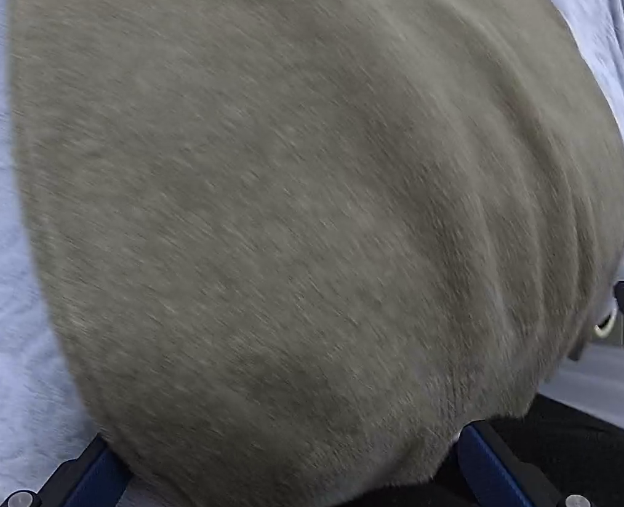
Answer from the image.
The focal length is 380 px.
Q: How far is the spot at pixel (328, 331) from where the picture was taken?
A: From the lens, the spot at pixel (328, 331) is about 9.0 centimeters away.
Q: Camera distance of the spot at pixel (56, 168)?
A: Measured from the camera, the spot at pixel (56, 168) is 7.5 centimeters away.
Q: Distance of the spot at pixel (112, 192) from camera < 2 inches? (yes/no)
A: no
